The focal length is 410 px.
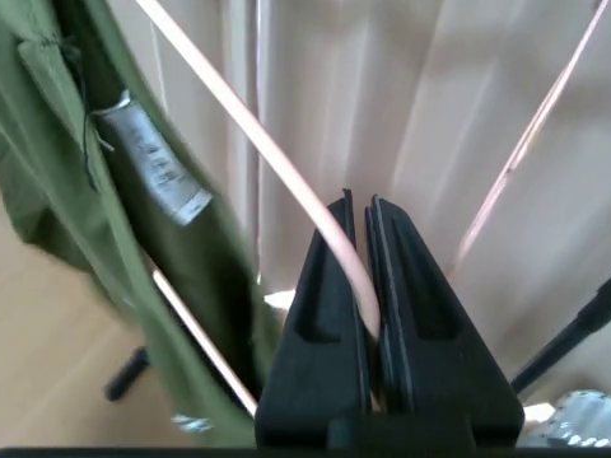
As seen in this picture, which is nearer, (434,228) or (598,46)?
(598,46)

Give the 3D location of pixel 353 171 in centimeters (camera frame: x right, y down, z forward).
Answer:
(10.2, -12.3, 88.1)

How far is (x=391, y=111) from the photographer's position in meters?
0.742

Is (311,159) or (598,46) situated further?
(311,159)

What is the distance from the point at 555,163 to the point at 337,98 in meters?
0.401

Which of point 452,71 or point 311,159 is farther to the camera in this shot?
point 311,159

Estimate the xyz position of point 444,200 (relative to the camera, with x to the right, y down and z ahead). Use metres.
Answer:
(0.290, -0.060, 0.851)

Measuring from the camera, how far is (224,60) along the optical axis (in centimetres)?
78.4

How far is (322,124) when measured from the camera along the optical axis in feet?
2.667

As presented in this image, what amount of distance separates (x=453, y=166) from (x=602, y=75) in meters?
0.274

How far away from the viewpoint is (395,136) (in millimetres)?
778

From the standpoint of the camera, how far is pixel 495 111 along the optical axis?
2.200 feet

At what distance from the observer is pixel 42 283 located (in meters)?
1.240

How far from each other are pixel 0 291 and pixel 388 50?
4.038 feet

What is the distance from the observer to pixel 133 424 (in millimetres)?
1029

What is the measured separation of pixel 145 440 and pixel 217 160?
27.24 inches

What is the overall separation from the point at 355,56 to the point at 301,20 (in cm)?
10.5

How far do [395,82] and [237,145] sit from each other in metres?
0.389

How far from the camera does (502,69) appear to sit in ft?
2.028

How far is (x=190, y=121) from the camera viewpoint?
920 millimetres

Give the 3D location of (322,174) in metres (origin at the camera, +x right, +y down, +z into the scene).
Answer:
(0.038, -0.119, 0.915)
